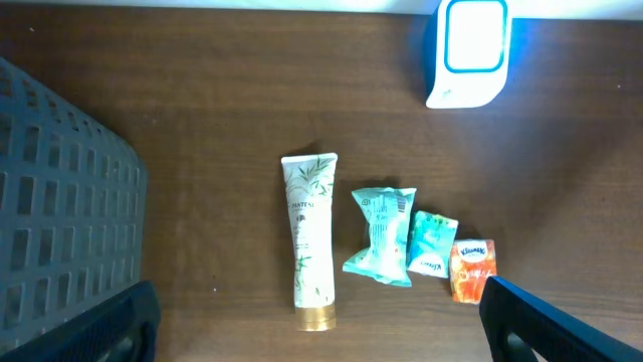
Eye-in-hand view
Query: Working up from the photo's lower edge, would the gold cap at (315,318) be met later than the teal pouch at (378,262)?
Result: no
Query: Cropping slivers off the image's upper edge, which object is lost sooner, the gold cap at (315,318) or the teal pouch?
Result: the teal pouch
